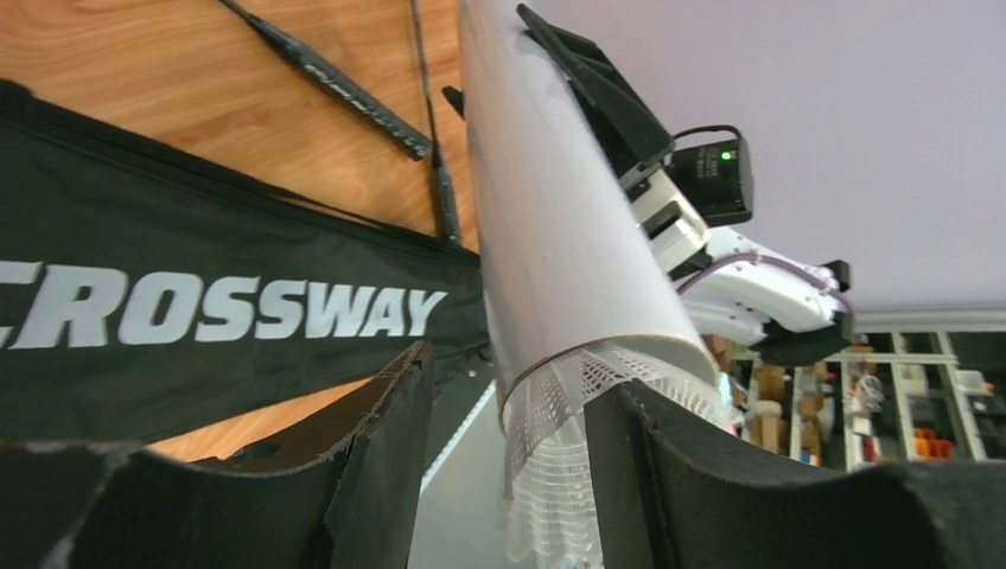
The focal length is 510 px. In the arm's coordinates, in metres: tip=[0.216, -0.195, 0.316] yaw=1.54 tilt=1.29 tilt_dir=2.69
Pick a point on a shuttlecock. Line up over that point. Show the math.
Shuttlecock: pixel (552, 475)
Going straight down, the gripper lands at: (106, 359)
Offset right in the picture ~ 0.001 m
Offset up in the picture ~ -0.034 m
Picture right, in the arm's axes = (cos(yaw), sin(yaw)) = (cos(1.54), sin(1.54)) = (0.031, 1.000)
Picture up, in the arm's axes = (-sin(yaw), cos(yaw)) = (-1.000, 0.031)
Move = offset right * picture right + offset up * picture up = 0.001 * (0.031, 1.000) + (-0.034) * (-1.000, 0.031) = (0.034, 0.000) m
New position = tip + move = (0.216, -0.195) + (0.034, 0.000) = (0.250, -0.195) m
Length of the move = sqrt(0.034**2 + 0.000**2) = 0.034 m
Lined up before the move (within 0.02 m)? 0.034 >= 0.02, so no
